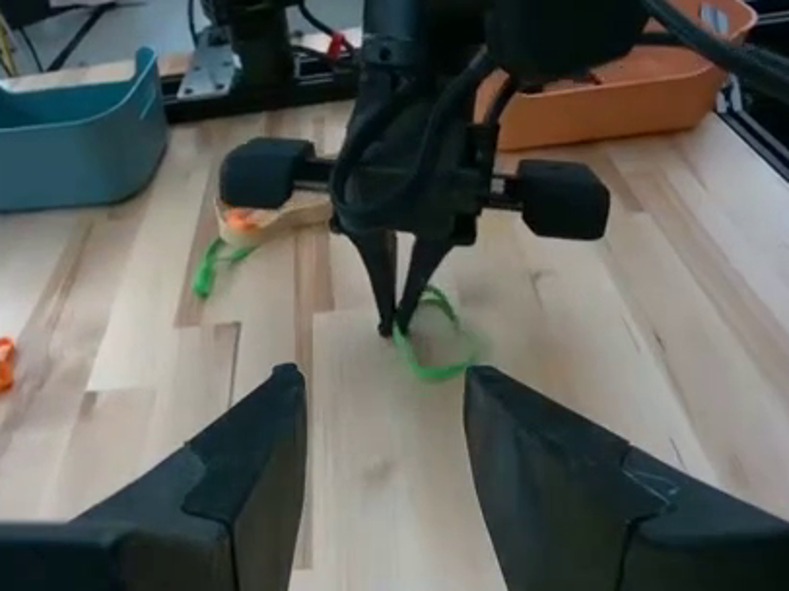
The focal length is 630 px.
1. how far ahead of the gripper tips is the teal basket located at (x=55, y=148) along its axis
36.5 cm forward.
2. sideways offset the teal basket located at (x=55, y=148) vs gripper
Probably 21.2 cm to the left.
3. Under 60 cm from my fingertips to the orange basket located at (x=650, y=94)? Answer yes or no.
yes
